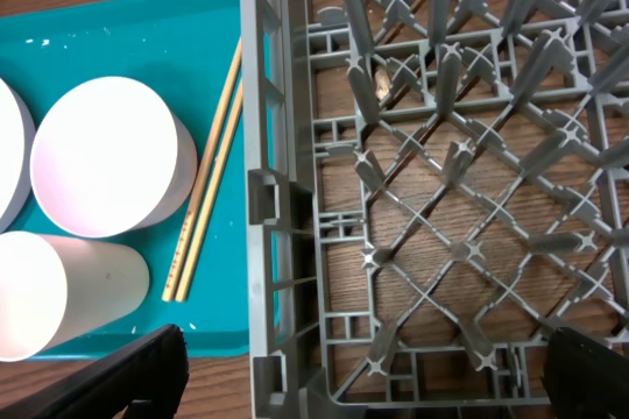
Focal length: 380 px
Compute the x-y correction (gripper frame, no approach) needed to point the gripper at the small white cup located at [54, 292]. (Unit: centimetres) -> Go 18.5 cm left and 6.7 cm down.
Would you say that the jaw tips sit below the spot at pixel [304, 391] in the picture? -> No.
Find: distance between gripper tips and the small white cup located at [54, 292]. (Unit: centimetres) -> The gap is 22.5 cm.
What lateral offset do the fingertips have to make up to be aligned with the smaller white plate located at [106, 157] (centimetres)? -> That's 20.7 cm left.
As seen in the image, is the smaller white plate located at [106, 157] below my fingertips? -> No.
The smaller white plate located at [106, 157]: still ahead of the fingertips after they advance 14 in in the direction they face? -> No
